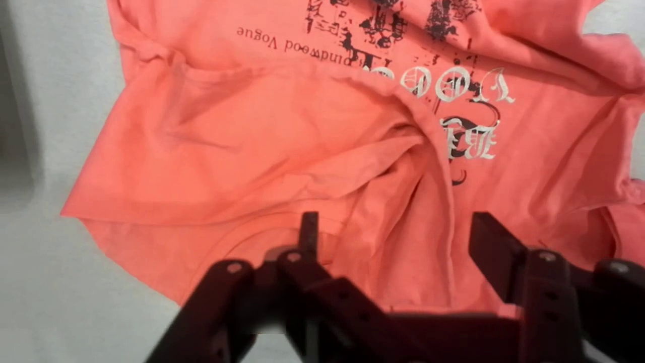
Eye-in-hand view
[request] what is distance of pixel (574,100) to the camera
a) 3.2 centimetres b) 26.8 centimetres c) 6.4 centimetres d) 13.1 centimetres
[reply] b
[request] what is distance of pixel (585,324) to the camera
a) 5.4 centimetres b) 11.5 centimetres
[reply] b
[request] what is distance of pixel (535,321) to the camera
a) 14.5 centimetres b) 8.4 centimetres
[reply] b
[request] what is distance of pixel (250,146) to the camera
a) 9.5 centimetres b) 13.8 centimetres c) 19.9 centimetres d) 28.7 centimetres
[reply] d
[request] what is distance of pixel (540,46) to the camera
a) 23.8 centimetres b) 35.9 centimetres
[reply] a
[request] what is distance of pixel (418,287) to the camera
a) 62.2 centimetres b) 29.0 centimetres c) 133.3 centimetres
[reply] b
